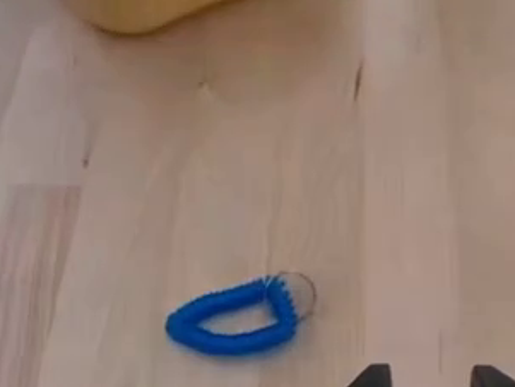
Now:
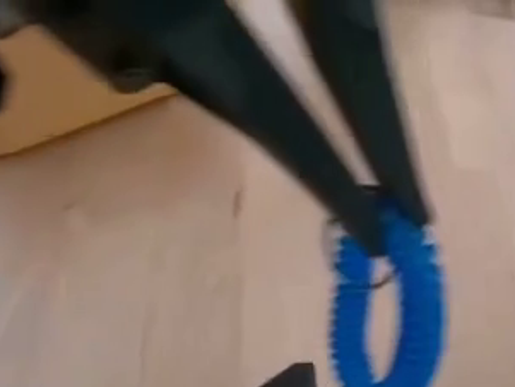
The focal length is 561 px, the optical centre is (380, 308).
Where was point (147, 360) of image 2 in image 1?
[276, 231]
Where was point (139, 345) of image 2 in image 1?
[268, 216]
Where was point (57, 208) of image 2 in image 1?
[190, 85]
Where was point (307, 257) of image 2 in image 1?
[427, 139]
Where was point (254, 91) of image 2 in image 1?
moved
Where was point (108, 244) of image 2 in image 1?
[237, 120]
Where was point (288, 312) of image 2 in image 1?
[408, 192]
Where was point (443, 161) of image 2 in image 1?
out of view
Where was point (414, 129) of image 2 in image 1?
out of view
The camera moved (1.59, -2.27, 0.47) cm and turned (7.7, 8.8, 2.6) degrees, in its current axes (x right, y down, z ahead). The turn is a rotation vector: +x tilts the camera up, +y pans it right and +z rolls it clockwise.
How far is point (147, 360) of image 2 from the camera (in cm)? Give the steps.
Same point in image 1: (276, 231)
Lens distortion: small
With the camera's turn undone = (276, 231) rotated by (-7.7, -8.8, -2.6) degrees = (183, 312)
Disparity in y = 312 - 360 = -48 px
Pixels from centre = 312 - 308 = 4 px
Depth = (focal length × move down - pixels from centre × move ahead) / disparity = (561 × (-2.27) - 4 × 0.47) / (-48) = (-1273.47 - 1.88) / (-48) = -1275.35 / (-48) = 26.6 cm
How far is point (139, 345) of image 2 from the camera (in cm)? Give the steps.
Same point in image 1: (268, 216)
Lens distortion: small
With the camera's turn undone = (268, 216) rotated by (-7.7, -8.8, -2.6) degrees = (174, 297)
Disparity in y = 297 - 345 = -48 px
Pixels from centre = 297 - 308 = -11 px
Depth = (focal length × move down - pixels from centre × move ahead) / disparity = (561 × (-2.27) - (-11) × 0.47) / (-48) = (-1273.47 - (-5.17)) / (-48) = -1268.3 / (-48) = 26.4 cm
